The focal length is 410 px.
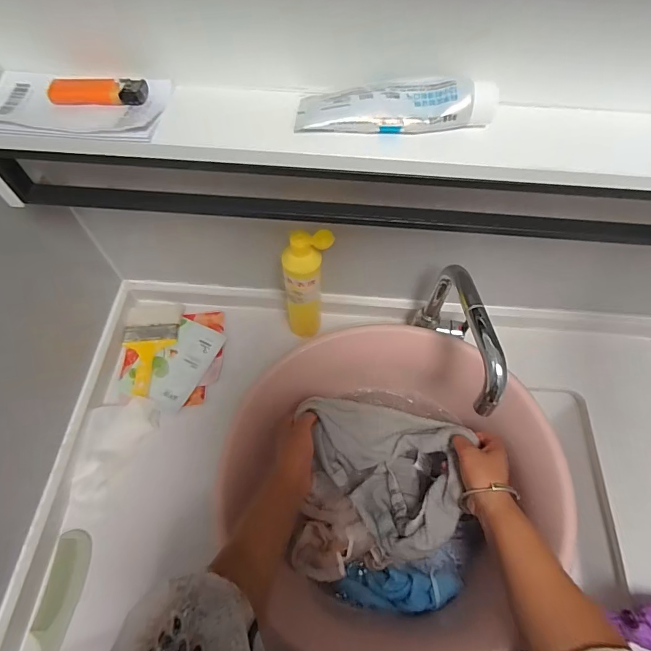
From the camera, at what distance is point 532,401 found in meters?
0.533

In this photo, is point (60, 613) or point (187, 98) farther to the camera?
point (60, 613)

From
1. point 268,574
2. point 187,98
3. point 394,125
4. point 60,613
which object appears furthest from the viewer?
point 60,613

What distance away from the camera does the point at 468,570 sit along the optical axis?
0.565 meters

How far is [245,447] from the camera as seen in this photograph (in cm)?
55.8

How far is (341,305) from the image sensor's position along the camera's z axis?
67.5cm

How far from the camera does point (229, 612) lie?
0.349 meters

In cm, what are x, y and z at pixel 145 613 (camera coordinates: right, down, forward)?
(-16.0, 25.6, 36.3)

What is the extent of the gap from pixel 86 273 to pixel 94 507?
1.119 feet

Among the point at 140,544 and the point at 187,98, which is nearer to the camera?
the point at 187,98

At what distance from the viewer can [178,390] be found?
657 mm

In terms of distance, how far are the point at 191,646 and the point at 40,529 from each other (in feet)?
1.093

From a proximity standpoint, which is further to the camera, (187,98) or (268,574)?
(268,574)

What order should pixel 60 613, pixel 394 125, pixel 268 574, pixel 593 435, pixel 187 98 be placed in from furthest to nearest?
1. pixel 593 435
2. pixel 60 613
3. pixel 268 574
4. pixel 187 98
5. pixel 394 125

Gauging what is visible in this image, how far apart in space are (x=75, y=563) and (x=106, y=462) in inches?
5.06

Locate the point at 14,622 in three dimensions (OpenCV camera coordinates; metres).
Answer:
(-0.371, 0.354, 0.488)

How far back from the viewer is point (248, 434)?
1.860 feet

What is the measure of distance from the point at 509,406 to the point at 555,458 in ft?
0.276

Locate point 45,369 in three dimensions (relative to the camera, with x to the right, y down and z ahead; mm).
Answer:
(-395, 62, 577)

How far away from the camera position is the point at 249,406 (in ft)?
1.917

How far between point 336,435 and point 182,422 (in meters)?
0.251

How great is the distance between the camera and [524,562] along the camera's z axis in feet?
1.331

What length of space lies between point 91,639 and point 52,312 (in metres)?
0.431
